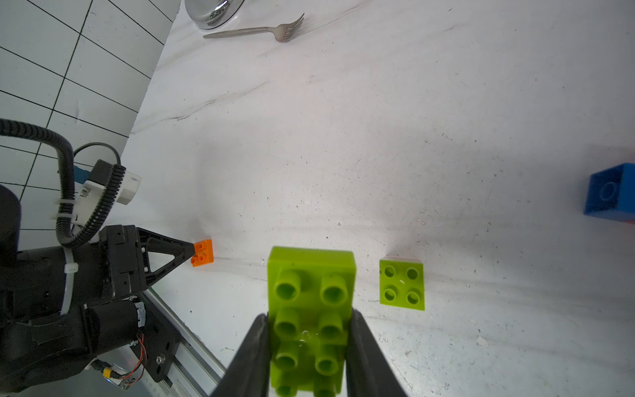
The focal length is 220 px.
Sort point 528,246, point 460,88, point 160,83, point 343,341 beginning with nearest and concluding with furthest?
1. point 343,341
2. point 528,246
3. point 460,88
4. point 160,83

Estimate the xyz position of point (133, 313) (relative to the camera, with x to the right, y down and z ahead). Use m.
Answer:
(-0.269, 0.163, 0.336)

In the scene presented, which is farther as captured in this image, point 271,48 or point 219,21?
point 219,21

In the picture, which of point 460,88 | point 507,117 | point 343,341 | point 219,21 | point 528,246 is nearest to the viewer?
point 343,341

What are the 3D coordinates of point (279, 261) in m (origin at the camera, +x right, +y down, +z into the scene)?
(-0.011, 0.021, 0.079)

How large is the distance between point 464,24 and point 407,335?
1.006 feet

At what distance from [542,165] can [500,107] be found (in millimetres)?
62

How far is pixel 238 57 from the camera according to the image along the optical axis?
1.228 feet

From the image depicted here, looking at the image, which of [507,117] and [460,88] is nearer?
[507,117]

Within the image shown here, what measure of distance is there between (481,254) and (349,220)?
0.124m

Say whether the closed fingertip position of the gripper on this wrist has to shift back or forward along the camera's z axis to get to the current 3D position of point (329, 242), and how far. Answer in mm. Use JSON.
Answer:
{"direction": "forward", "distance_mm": 163}

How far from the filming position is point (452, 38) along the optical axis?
0.242 metres

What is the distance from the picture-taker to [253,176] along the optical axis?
31.8cm

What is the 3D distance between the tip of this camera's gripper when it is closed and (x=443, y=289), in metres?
0.169

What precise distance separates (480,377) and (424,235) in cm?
11.5

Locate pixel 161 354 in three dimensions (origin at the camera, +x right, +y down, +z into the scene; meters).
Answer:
(-0.215, 0.210, 0.320)

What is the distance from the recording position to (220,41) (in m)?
0.401

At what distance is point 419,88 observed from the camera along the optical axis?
24.7 cm

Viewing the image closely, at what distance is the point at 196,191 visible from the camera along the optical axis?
36.0 centimetres

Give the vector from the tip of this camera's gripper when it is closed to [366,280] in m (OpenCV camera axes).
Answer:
(0.058, 0.030, 0.140)

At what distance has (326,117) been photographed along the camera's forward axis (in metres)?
0.288

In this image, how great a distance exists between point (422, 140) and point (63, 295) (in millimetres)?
365

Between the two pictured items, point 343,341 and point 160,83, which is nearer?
point 343,341

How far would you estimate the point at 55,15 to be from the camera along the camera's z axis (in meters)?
0.403

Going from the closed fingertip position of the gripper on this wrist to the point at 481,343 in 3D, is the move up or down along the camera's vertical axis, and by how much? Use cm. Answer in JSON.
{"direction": "down", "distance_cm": 6.4}

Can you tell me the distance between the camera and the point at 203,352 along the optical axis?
30.3cm

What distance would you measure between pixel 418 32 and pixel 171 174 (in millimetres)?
421
